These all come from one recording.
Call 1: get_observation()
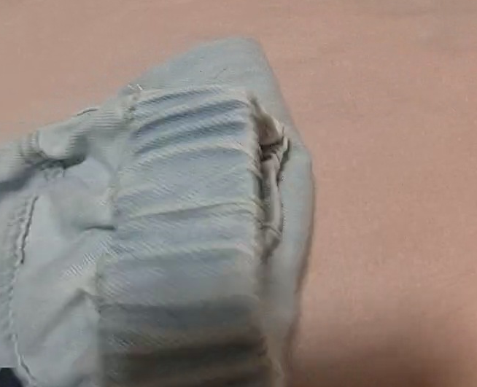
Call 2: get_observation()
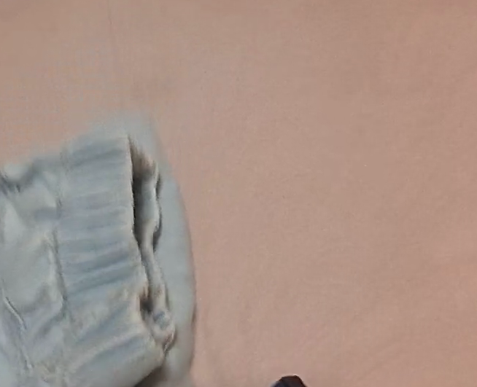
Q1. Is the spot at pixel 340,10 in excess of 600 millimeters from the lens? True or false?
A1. false

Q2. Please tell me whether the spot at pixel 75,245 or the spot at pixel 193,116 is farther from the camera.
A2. spot at pixel 193,116

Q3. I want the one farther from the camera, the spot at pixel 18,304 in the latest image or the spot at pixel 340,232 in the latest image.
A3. spot at pixel 340,232 in the latest image

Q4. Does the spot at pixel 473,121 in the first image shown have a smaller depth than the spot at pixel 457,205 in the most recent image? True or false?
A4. true

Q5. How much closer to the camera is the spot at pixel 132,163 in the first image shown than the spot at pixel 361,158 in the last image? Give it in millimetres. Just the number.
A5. 133

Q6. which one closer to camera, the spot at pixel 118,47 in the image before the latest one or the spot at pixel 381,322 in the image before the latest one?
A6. spot at pixel 381,322 in the image before the latest one

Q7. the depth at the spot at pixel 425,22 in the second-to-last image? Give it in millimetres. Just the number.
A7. 187

